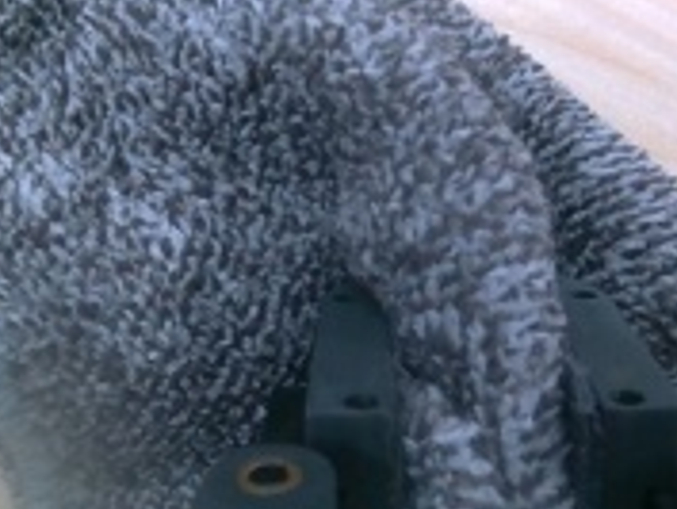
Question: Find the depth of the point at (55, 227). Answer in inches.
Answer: It's roughly 3.5 in from the lens.

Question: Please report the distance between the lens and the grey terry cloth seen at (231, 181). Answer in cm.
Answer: Somewhere near 9.5 cm.

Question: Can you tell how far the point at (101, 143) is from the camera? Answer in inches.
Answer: Roughly 3.6 in.

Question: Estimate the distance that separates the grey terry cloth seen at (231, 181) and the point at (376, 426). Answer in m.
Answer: The distance is about 0.036 m.

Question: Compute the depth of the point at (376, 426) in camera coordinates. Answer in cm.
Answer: The depth is 7.3 cm.

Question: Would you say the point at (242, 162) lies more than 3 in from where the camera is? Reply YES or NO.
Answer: YES.

